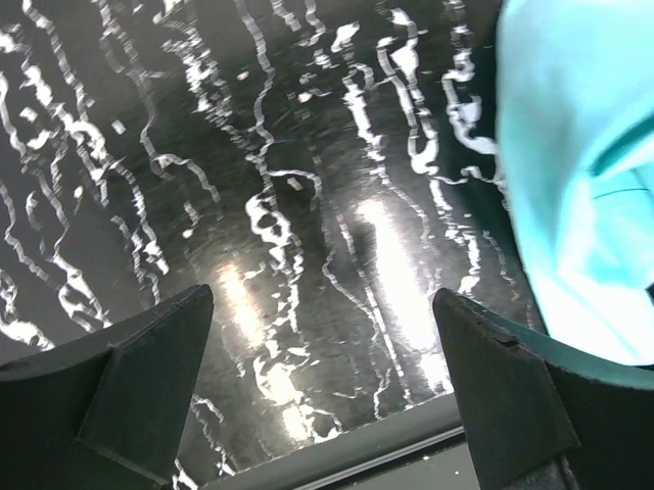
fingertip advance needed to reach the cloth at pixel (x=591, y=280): 93 millimeters
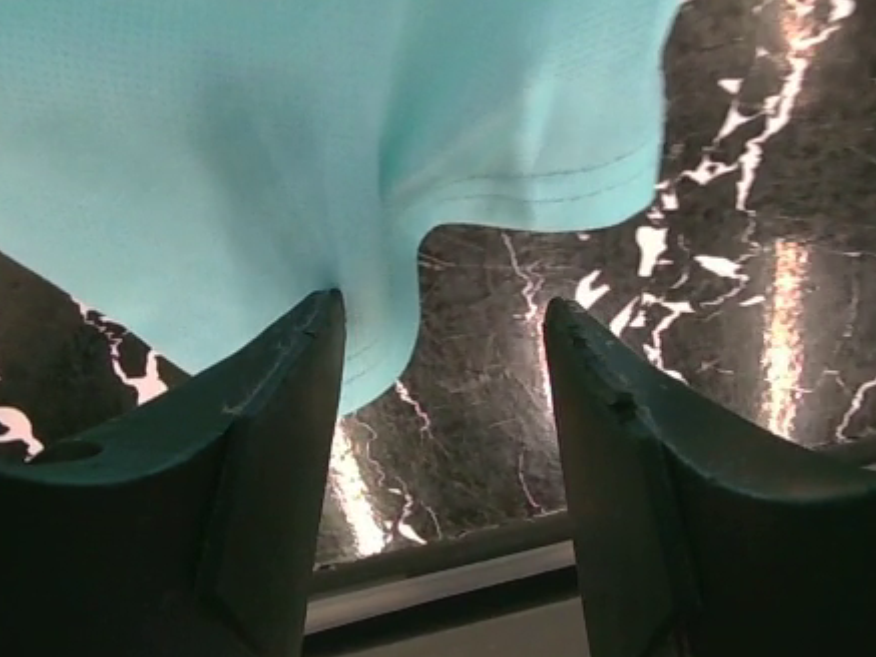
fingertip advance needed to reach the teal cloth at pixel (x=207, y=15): 35 millimeters
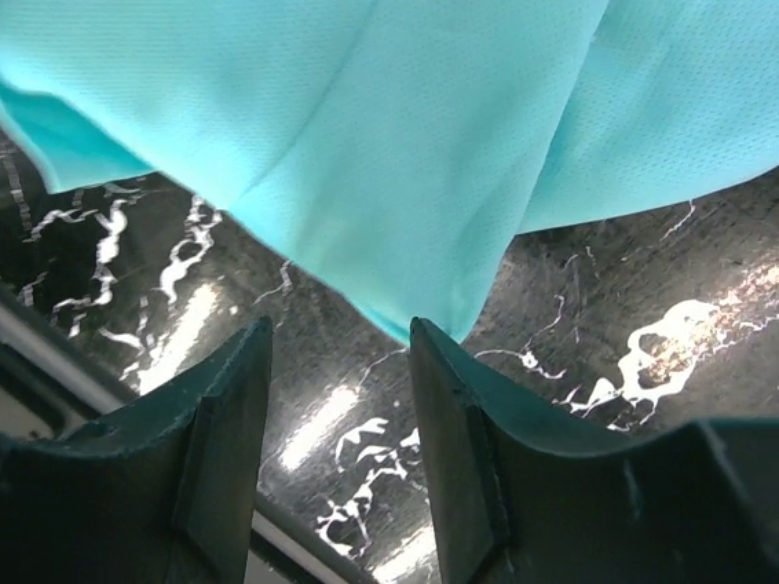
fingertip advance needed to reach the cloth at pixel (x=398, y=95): 36 millimeters
